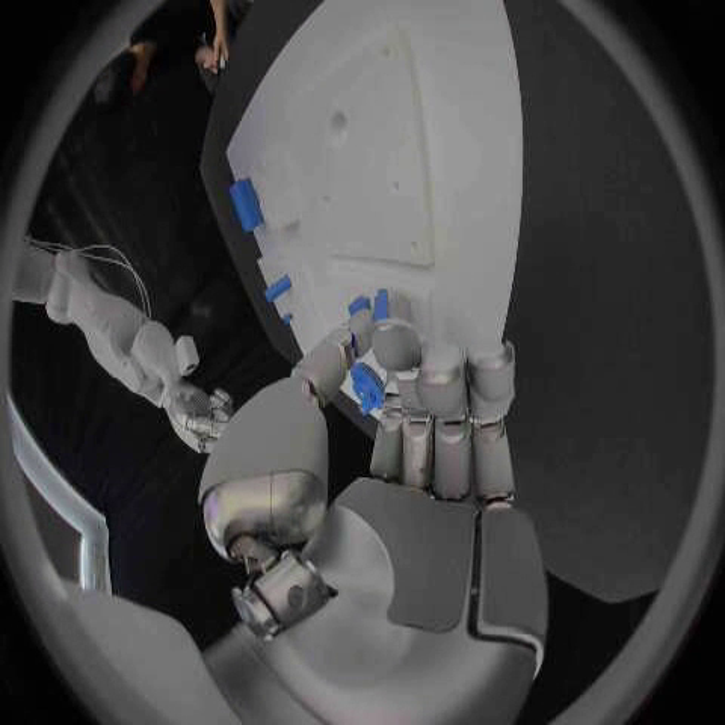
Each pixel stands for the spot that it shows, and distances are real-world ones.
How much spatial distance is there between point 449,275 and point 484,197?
4.6 centimetres

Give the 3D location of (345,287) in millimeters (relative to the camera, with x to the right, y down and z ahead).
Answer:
(-20, -58, 195)

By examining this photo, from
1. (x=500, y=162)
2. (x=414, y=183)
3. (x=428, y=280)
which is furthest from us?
(x=428, y=280)

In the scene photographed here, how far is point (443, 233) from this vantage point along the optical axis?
0.107 m

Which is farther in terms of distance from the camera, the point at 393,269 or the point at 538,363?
the point at 393,269

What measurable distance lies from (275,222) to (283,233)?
50 millimetres

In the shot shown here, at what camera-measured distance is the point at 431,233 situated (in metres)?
0.109

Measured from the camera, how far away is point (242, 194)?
209 millimetres

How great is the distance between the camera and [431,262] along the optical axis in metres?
0.118

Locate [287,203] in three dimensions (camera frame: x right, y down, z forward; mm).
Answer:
(-80, -130, 178)

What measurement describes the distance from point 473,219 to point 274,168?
184 millimetres

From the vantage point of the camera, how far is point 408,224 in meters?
0.111

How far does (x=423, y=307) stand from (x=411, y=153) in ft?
0.261

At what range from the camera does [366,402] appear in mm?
281

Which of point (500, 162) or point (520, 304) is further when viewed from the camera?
point (520, 304)

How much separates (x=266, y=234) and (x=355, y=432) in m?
0.453

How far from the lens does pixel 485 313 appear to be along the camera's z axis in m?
0.115

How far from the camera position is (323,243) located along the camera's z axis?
19.0 cm

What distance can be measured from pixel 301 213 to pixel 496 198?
18.0 centimetres

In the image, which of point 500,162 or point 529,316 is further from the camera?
point 529,316

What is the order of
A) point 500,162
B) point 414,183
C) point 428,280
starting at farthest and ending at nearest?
1. point 428,280
2. point 414,183
3. point 500,162

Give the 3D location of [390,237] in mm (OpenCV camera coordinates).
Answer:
(16, -66, 126)

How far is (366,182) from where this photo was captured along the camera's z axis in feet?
0.370
